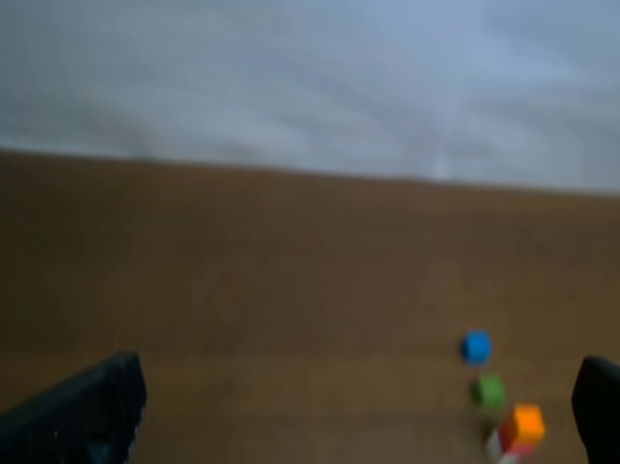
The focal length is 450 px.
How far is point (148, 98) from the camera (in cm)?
72.3
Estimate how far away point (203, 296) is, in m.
0.593
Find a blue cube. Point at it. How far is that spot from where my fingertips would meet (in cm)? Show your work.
Where the fingertips would meet: pixel (354, 382), depth: about 9.6 cm
Blue cube: pixel (475, 347), depth: about 57.9 cm
Ahead = object depth - fingertip depth = 57.9 - 9.6 = 48.3 cm
Right of the fingertips: about 15.8 cm
Down from the fingertips: about 13.4 cm
Distance = sqrt(ahead^2 + right^2 + down^2) = sqrt(48.3^2 + 15.8^2 + 13.4^2) = 52.6 cm
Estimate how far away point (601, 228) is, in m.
0.843
